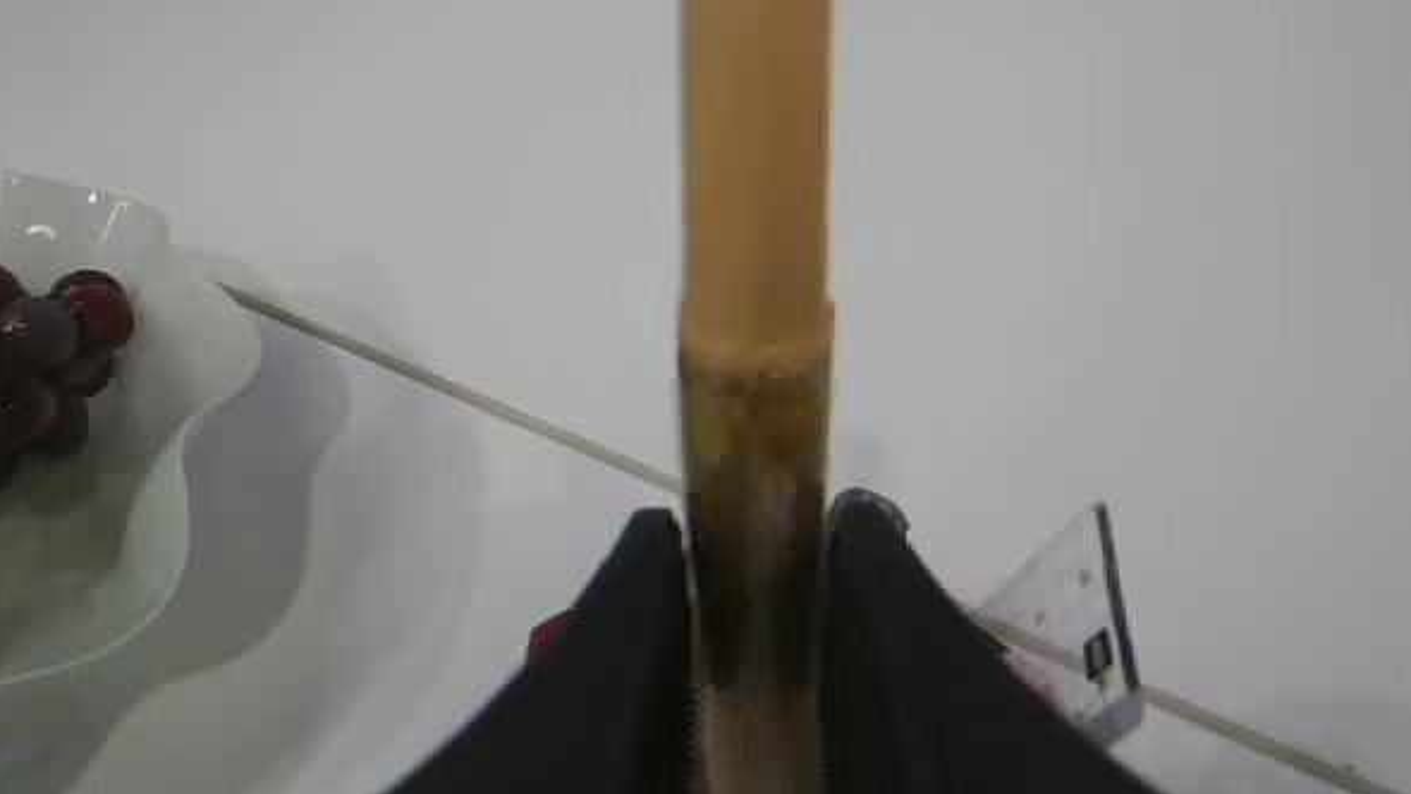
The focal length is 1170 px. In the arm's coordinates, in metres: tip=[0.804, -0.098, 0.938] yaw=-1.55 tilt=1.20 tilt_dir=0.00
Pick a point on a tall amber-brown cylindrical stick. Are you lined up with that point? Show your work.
Tall amber-brown cylindrical stick: pixel (756, 125)
Where the gripper would land if lowered vertically: (752, 539)
Error right in the image ≈ -0.002 m
Error up in the image ≈ 0.008 m
Image right, in the arm's axes = (cos(yaw), sin(yaw)) = (cos(-1.55), sin(-1.55)) = (0.021, -1.000)
Image up, in the arm's axes = (-sin(yaw), cos(yaw)) = (1.000, 0.021)
Move = error right × image right + error up × image up = -0.002 × (0.021, -1.000) + 0.008 × (1.000, 0.021) = (0.008, 0.002) m
Target = tip + move = (0.804, -0.098) + (0.008, 0.002) = (0.812, -0.096) m
Length of the move = √(0.008² + 0.002²) = 0.008 m
Lined up (within 0.02 m)? 0.008 < 0.02, so yes
